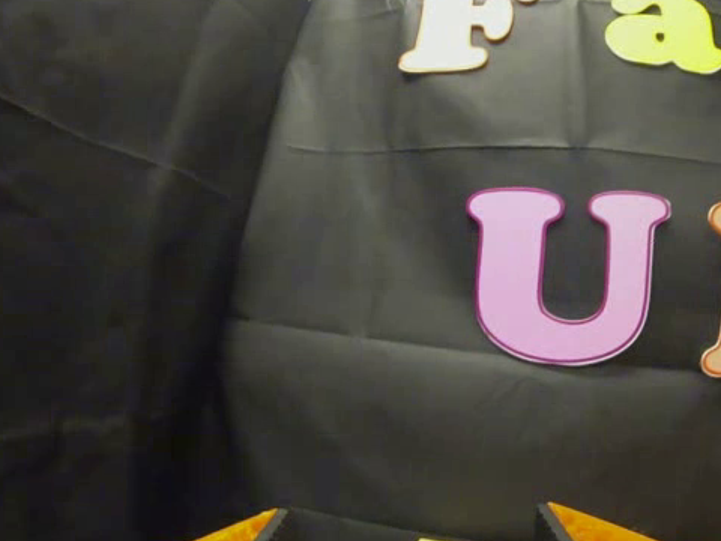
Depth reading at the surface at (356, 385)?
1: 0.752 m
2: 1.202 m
1
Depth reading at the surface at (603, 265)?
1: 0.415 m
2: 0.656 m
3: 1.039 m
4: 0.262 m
2
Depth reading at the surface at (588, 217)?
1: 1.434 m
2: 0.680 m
2
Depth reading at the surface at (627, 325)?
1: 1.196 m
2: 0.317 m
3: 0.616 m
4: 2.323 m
3
